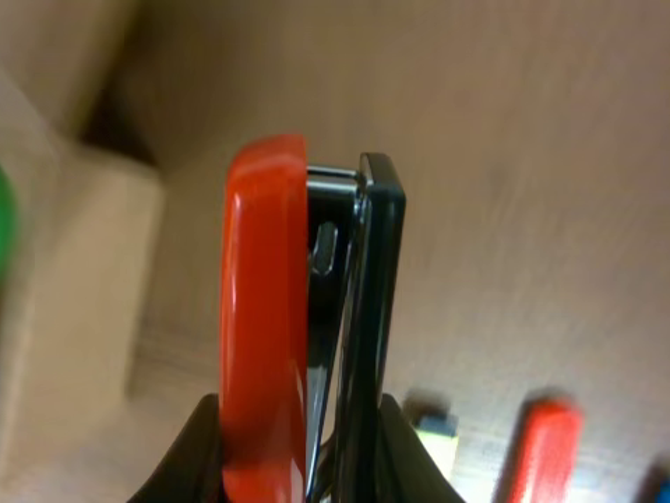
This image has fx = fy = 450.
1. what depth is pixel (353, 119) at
236 millimetres
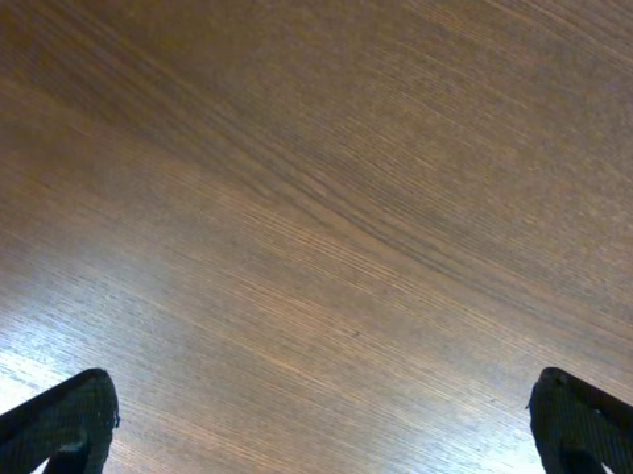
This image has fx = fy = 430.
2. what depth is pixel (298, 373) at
299 millimetres
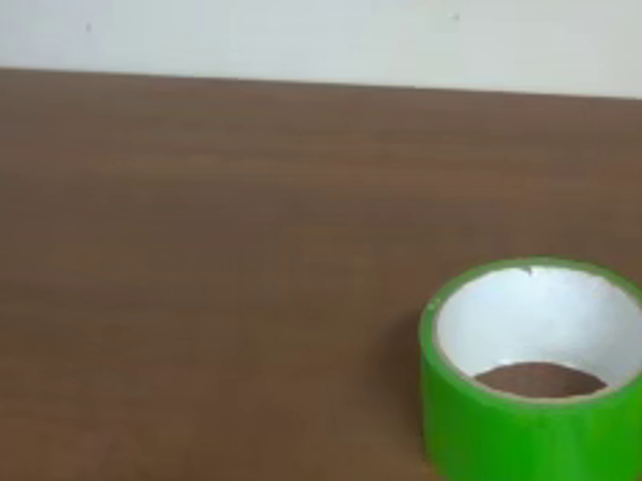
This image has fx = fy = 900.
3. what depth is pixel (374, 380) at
379 millimetres
